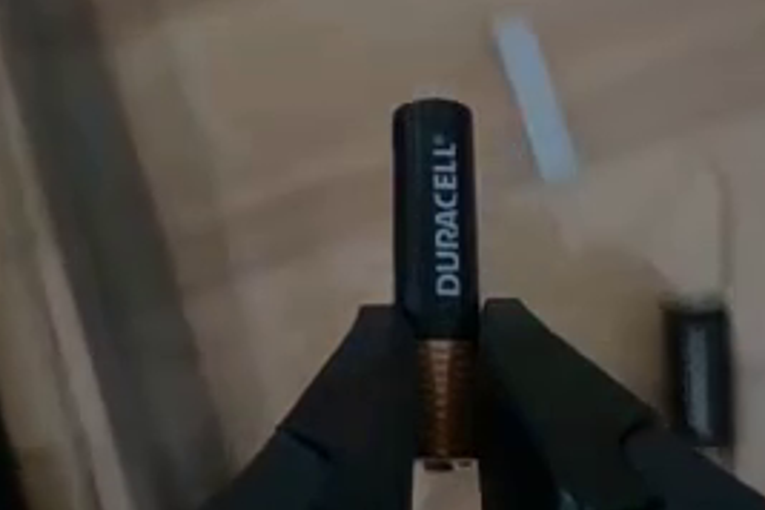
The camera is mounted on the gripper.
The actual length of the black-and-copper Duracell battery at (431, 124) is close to 40 mm.
